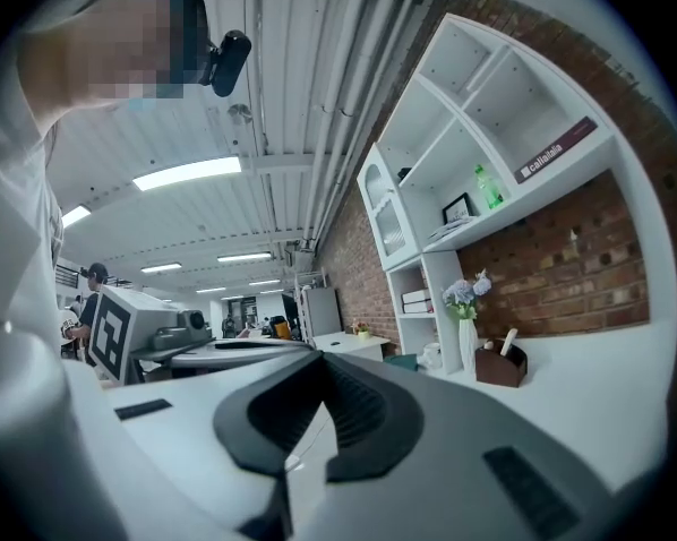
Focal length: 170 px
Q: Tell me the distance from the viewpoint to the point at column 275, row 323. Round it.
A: 3.85 metres
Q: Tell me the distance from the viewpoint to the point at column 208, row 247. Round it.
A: 2.96 metres
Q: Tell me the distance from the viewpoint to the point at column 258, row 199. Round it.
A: 2.36 metres
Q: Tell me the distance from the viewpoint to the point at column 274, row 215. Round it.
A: 2.88 metres
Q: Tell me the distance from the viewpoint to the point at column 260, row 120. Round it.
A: 1.23 metres
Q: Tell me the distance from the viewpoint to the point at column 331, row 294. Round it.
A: 2.89 metres
